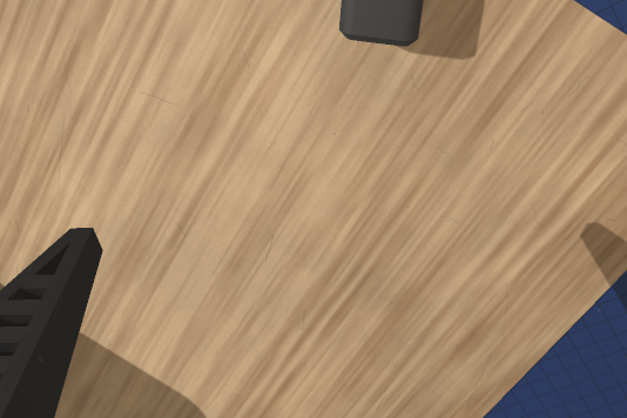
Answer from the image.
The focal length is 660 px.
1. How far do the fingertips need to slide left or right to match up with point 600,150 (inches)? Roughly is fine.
4 inches to the right
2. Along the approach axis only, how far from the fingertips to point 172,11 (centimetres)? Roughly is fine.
Approximately 14 centimetres
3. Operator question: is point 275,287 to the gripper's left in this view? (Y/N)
Y
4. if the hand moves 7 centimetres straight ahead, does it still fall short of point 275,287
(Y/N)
Y
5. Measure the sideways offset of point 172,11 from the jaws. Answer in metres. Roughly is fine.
0.07 metres to the left
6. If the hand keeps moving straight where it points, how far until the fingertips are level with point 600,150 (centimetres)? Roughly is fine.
Approximately 10 centimetres
